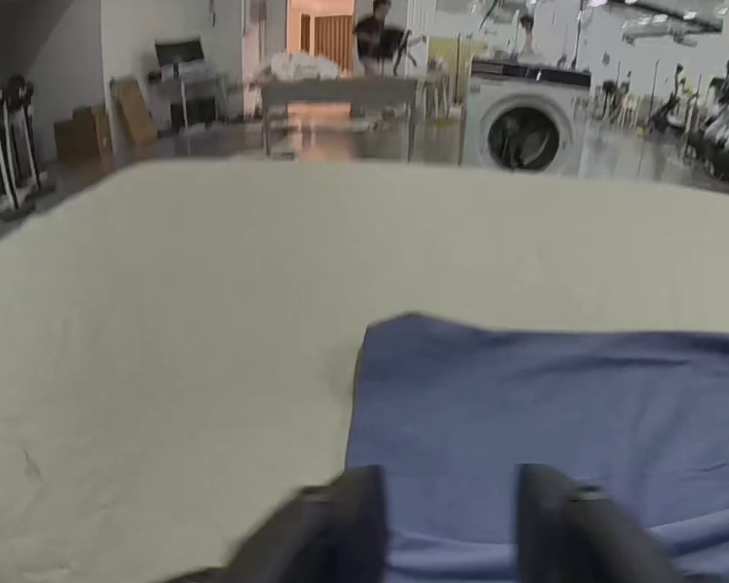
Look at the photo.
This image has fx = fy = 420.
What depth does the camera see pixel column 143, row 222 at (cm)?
66.0
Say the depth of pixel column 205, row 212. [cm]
69.0
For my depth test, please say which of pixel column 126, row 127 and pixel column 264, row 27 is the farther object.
pixel column 264, row 27
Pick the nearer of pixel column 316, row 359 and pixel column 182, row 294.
pixel column 316, row 359
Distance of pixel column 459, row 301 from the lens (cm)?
42.9
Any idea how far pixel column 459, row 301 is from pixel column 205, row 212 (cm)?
47.8
